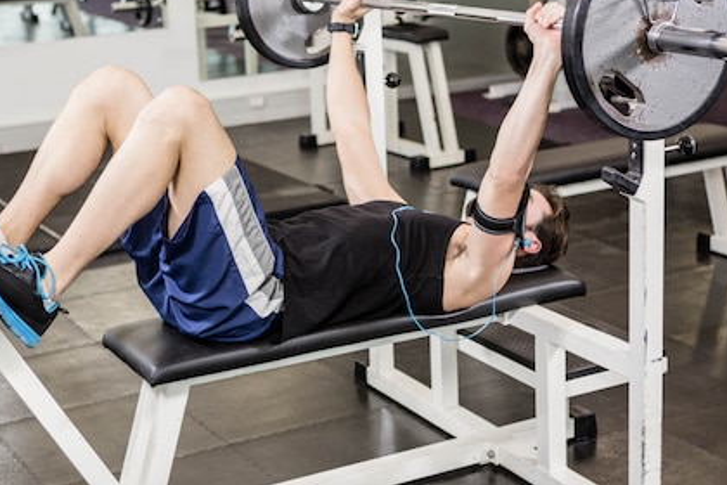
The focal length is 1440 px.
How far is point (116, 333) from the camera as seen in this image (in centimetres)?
274

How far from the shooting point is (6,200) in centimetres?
513

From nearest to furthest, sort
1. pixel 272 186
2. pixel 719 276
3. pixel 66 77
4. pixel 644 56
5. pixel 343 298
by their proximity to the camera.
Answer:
pixel 644 56 < pixel 343 298 < pixel 719 276 < pixel 272 186 < pixel 66 77

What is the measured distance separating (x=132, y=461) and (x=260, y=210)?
0.53 meters

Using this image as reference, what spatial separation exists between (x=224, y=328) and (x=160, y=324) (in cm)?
18

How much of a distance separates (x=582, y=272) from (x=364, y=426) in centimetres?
126

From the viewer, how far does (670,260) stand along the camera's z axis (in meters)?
4.33

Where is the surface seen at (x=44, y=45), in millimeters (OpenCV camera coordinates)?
(-1372, -844, 6131)

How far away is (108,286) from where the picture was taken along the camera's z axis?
4.37 meters

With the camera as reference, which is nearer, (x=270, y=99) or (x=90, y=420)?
(x=90, y=420)

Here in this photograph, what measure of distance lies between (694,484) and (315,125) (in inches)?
136

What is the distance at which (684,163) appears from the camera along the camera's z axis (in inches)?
164

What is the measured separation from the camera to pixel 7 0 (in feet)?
19.7

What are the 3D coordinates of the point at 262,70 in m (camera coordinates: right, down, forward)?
(-0.47, -0.80, 6.64)

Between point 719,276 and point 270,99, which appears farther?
point 270,99

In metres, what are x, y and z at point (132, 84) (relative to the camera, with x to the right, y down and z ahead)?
(-0.46, -0.32, 2.84)

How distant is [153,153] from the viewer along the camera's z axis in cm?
258

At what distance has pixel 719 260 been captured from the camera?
4321mm

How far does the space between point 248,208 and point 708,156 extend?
6.42 ft

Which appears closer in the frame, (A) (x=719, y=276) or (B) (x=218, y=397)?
(B) (x=218, y=397)

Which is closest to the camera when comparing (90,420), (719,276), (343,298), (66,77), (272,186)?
(343,298)

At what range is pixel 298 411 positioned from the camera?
3.34m

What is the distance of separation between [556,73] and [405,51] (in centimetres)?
338
